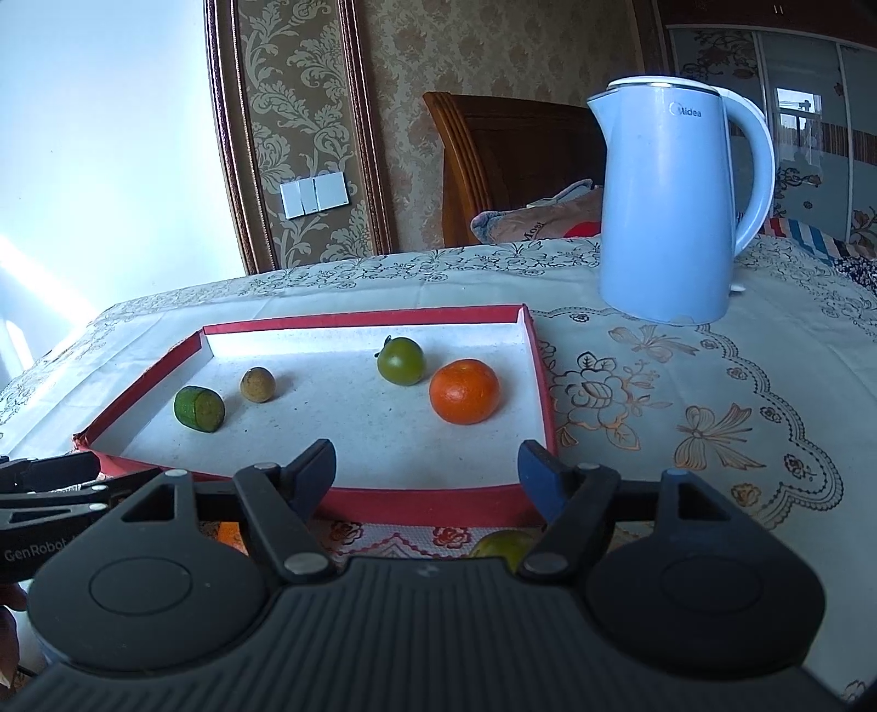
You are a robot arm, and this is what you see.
Operator: I'm wondering whether the green tomato-like fruit located at x=400, y=359 is less wide than 2 cm.
Robot: No
Operator: Teleop here, how wide is the orange located at x=464, y=389 so I can set the jaws?
Robot: 4.3 cm
Operator: Depth reading at the orange located at x=464, y=389?
Robot: 23.8 cm
